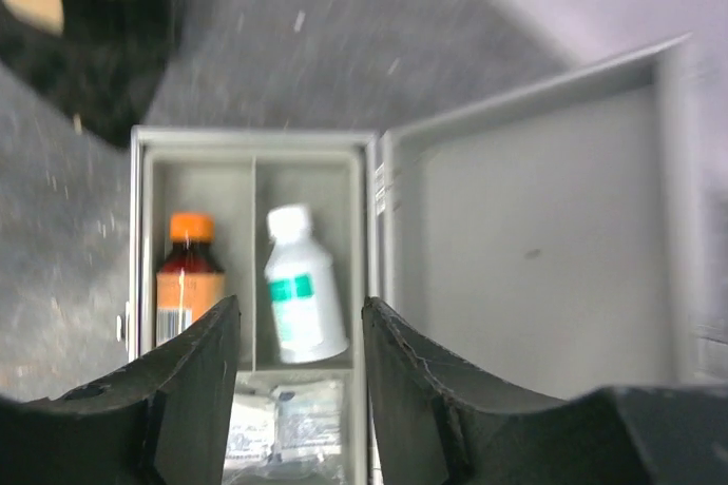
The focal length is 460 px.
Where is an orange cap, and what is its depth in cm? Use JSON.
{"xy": [191, 227], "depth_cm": 29.3}
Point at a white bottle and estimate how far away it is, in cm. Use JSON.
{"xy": [315, 310], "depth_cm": 26.6}
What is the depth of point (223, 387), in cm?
11.4
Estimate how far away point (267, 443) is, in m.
0.305
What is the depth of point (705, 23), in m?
0.372
